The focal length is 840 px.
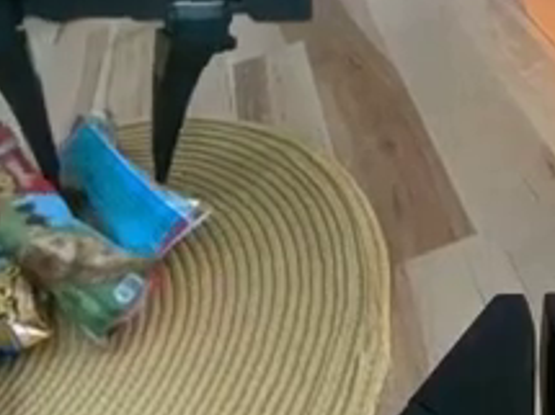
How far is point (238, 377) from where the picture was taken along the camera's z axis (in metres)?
0.297

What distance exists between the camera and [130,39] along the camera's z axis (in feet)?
1.984

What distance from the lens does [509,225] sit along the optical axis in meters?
0.307

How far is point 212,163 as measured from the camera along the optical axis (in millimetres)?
424

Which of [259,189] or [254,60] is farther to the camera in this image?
[254,60]

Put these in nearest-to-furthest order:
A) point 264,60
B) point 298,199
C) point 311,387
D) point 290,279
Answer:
point 311,387 < point 290,279 < point 298,199 < point 264,60

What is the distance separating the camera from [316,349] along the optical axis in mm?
294

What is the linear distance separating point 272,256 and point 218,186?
70 millimetres

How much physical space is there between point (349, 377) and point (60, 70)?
390 mm

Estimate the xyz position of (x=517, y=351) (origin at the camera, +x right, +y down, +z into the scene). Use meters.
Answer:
(0.024, 0.015, 0.084)

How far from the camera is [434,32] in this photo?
45.7 centimetres

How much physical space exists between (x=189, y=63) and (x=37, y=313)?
119mm

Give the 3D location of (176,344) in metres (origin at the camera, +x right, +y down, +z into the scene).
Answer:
(-0.034, 0.049, 0.324)

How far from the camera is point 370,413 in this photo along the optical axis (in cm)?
26.2

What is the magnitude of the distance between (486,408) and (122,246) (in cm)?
29.9

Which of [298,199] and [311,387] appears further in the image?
[298,199]

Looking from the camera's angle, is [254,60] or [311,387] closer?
[311,387]

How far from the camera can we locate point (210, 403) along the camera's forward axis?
11.54 inches

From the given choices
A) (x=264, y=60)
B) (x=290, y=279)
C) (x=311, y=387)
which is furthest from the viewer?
(x=264, y=60)

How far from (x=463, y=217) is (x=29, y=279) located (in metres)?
0.172

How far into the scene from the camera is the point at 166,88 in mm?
392

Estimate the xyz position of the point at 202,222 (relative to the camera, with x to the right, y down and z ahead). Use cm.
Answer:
(-3.0, 0.7, 38.3)

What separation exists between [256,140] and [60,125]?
0.498ft
